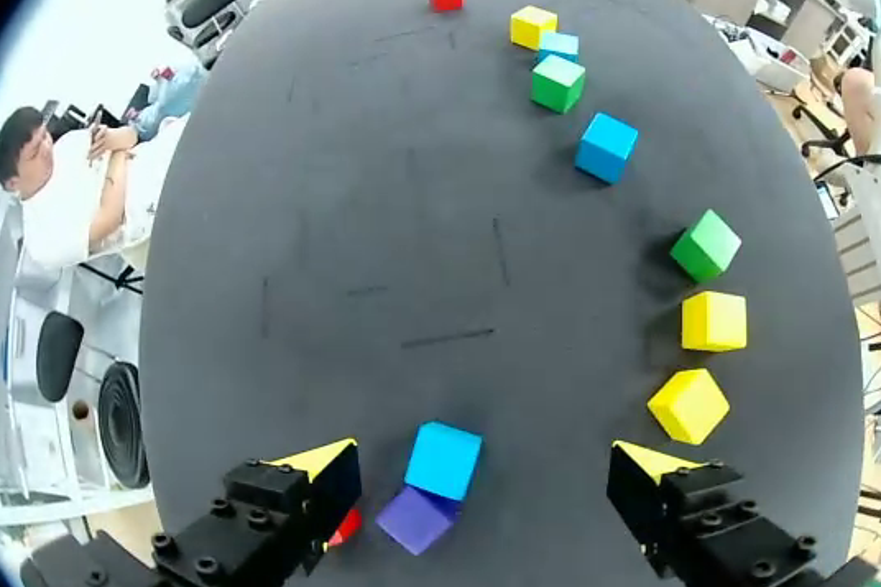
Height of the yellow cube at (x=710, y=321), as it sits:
3.0 centimetres
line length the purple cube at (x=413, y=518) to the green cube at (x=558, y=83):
28.0 centimetres
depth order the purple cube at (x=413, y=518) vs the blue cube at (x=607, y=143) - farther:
the blue cube
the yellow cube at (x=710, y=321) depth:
15.9 centimetres
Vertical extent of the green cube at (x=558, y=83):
3.1 centimetres
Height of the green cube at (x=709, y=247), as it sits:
3.0 centimetres
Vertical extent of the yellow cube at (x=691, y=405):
3.0 centimetres
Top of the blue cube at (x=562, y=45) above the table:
3.1 centimetres
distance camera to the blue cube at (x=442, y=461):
15.6 centimetres
